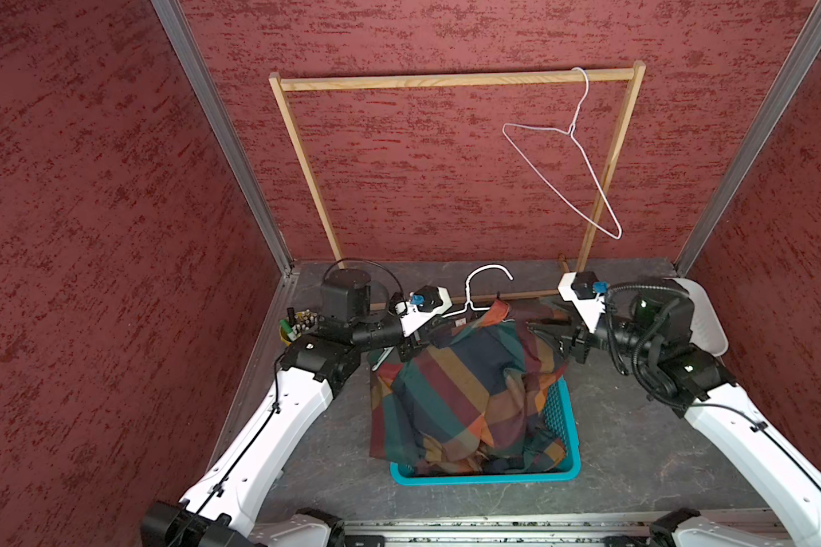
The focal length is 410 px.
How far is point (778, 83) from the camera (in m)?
0.85
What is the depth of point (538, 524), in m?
0.82
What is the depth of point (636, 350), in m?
0.57
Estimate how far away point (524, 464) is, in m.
0.76
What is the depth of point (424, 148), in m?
0.97
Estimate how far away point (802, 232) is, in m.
0.83
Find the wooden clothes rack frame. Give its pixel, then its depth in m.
(634, 70), 0.691 m
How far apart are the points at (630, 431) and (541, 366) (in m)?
0.35
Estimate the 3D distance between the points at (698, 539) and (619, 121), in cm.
69.8
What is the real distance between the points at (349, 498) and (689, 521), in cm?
61.2
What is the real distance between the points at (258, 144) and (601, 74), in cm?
76.9
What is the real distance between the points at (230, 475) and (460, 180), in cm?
81.1
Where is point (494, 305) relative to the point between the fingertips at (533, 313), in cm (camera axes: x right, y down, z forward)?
-6.4, -1.2, 1.2
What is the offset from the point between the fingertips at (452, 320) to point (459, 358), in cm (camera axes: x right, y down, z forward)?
1.1, 7.0, 2.5
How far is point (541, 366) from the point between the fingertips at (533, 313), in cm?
10.1
